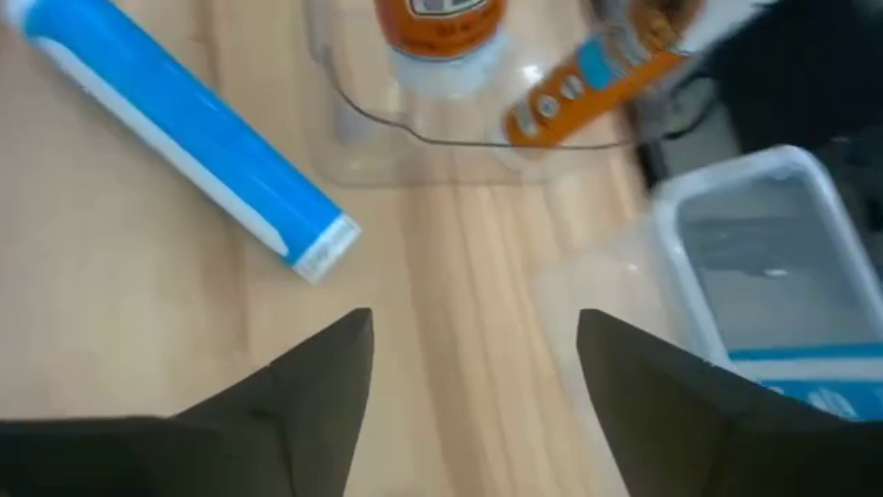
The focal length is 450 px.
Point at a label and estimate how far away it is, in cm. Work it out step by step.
Pixel: (436, 29)
Edge pixels: (382, 30), (495, 30)
Apparent size = 495 − 382 = 113 px
Real size ≈ 4.1 cm
Distance from the camera = focal length × real size / apparent size = 450 × 4.1 / 113 = 16.3 cm
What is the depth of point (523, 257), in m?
0.37
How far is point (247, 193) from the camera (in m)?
0.25
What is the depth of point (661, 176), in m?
0.45
